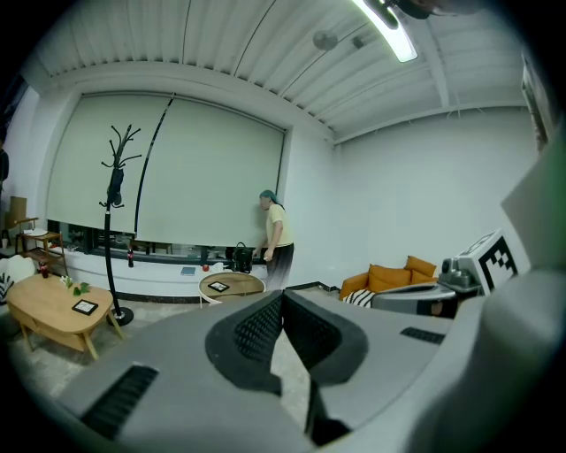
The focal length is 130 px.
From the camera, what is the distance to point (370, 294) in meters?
1.223

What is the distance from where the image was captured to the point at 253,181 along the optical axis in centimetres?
176.8

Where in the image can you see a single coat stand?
(109, 232)

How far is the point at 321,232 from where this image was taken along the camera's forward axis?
2.238 m

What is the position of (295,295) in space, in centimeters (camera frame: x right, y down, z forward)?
(1.1, 6.0, 10.7)

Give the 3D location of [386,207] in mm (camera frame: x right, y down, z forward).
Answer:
(1466, -264, 1623)

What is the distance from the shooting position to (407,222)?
1374 millimetres

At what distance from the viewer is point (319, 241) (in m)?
2.230

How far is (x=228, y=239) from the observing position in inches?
64.86

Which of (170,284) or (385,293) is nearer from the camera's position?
(385,293)

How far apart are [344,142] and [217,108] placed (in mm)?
2261

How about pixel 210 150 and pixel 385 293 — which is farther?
pixel 210 150

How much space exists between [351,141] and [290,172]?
4.753 feet

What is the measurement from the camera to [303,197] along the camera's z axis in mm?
1984

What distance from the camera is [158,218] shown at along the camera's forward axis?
1.192 m

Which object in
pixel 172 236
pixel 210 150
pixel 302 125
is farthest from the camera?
pixel 302 125

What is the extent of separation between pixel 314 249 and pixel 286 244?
862mm

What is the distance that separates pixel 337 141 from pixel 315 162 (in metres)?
0.744
